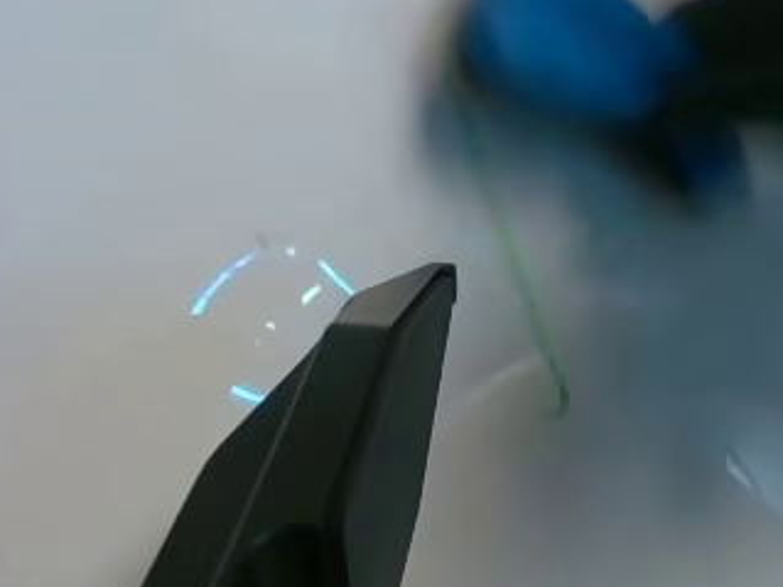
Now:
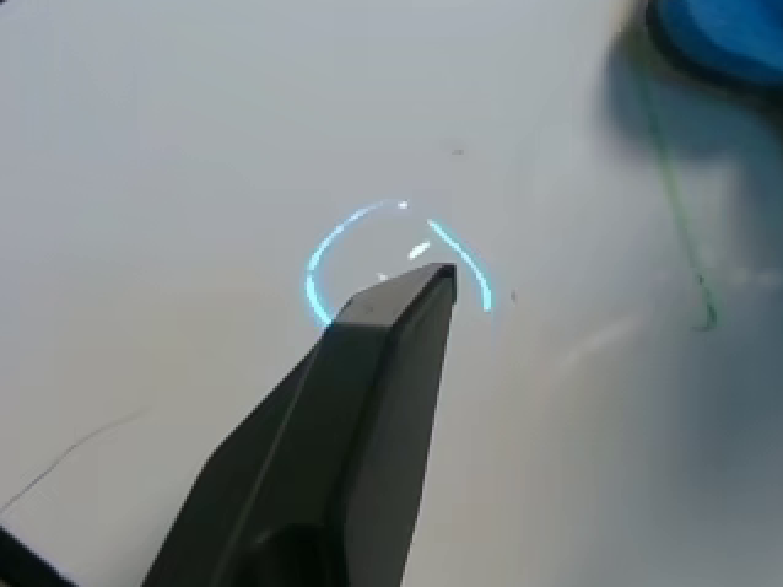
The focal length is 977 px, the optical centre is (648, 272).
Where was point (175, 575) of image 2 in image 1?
on the gripper
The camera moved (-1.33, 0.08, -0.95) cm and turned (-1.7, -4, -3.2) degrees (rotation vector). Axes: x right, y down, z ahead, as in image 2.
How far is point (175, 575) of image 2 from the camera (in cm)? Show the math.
Same point in image 1: it moves with the camera, so can't triangulate
Estimated depth ≈ 7.2 cm
